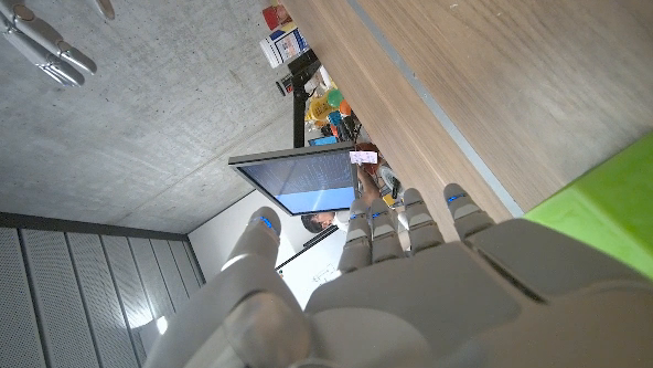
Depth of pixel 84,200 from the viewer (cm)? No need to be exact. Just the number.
147
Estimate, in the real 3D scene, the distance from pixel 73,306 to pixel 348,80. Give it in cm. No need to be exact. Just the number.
179
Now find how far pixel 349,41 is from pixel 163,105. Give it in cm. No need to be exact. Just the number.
120
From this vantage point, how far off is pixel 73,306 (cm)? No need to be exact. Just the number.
129
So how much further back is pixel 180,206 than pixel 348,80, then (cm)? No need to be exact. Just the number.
156
